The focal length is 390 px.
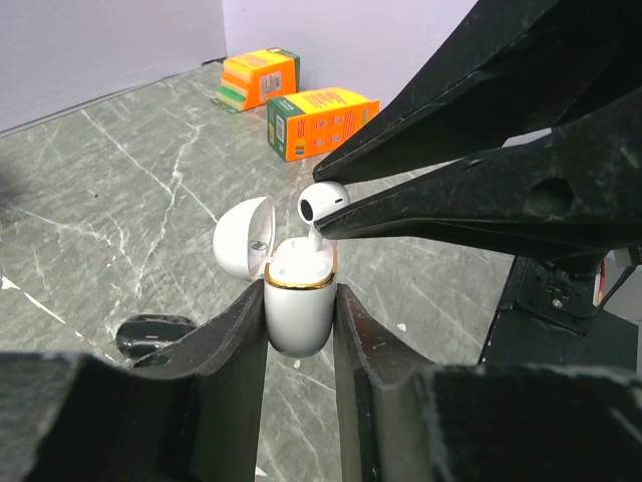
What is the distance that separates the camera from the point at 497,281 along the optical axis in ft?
1.400

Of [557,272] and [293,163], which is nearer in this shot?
[557,272]

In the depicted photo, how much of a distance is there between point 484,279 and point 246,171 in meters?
0.341

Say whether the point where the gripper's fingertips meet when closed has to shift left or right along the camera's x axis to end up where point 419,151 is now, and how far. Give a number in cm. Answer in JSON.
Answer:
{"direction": "right", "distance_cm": 3.6}

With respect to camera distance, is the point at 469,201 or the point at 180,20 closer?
the point at 469,201

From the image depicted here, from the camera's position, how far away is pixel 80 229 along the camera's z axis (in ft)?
1.457

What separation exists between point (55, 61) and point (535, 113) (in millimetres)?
769

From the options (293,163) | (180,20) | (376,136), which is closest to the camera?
(376,136)

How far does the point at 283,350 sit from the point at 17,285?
0.384 m

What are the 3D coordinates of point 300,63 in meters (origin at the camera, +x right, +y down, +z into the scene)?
(-0.040, -0.373, 0.813)

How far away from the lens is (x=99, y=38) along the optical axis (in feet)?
2.206

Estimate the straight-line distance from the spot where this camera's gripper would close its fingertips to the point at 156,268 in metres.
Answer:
0.306

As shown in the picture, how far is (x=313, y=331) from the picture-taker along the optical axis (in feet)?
0.387

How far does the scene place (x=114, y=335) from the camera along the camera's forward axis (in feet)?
1.137

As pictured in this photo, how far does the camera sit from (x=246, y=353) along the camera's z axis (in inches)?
3.85

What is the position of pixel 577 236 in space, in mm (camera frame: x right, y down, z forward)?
(64, -2, 96)

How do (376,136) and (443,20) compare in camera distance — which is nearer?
(376,136)

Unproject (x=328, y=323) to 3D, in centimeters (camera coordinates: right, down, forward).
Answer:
(0.3, 2.5, 12.2)

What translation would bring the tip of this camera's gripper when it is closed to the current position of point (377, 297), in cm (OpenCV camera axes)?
(6.5, 3.7, 24.9)

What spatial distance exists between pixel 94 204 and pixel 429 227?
1.548 ft

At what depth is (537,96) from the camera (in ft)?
0.304

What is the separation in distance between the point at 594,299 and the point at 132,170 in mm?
585

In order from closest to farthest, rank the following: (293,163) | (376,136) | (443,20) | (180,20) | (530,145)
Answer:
(530,145) → (376,136) → (293,163) → (443,20) → (180,20)

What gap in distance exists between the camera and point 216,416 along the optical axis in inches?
2.82

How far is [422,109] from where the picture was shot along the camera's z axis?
0.096 meters

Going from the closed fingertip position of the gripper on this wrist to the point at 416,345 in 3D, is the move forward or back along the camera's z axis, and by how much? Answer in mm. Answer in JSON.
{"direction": "forward", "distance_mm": 210}
